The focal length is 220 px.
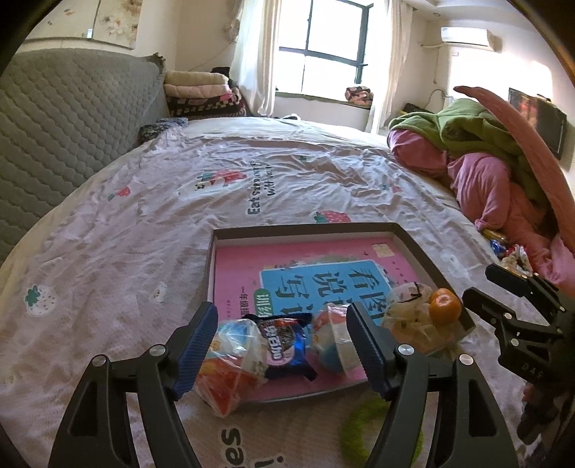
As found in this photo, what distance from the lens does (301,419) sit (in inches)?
5.88

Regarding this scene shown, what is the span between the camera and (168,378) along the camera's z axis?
62 mm

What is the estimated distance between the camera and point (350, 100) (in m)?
2.293

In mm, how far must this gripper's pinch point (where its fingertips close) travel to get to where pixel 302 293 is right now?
132

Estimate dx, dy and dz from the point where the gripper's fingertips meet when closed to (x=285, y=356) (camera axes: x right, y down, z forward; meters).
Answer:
(0.001, 0.058, 0.042)

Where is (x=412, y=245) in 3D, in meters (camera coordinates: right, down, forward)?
(0.206, -0.002, 0.315)

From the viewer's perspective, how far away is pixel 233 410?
0.344ft

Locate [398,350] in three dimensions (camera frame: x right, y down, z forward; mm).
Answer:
(44, 40, 72)

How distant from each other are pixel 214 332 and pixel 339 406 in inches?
5.53

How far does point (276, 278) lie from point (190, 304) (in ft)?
0.364

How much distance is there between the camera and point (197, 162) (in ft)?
1.801

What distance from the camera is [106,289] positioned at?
0.214 metres

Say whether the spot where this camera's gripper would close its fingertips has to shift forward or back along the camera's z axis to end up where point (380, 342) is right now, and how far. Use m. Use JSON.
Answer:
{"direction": "back", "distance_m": 0.051}

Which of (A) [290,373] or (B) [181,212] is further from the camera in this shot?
(B) [181,212]

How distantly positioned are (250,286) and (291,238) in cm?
10.1

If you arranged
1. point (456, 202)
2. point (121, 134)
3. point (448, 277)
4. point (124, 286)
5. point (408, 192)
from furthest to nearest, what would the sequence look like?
point (121, 134)
point (456, 202)
point (408, 192)
point (448, 277)
point (124, 286)

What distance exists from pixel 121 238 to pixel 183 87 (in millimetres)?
1583

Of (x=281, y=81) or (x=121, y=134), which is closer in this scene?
(x=121, y=134)

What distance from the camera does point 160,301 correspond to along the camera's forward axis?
0.223m

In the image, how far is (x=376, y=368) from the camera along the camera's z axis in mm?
71

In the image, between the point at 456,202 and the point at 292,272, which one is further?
the point at 456,202

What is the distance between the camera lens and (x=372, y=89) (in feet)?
7.381

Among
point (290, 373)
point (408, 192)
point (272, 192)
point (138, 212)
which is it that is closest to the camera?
point (290, 373)

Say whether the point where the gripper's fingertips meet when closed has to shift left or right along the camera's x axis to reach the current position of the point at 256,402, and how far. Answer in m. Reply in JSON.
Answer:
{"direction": "left", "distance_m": 0.021}

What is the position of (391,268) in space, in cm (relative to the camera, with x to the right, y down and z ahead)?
(15.8, 3.2, 30.1)

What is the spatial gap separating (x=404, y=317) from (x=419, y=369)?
0.550 ft

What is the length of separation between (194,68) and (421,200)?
260.8cm
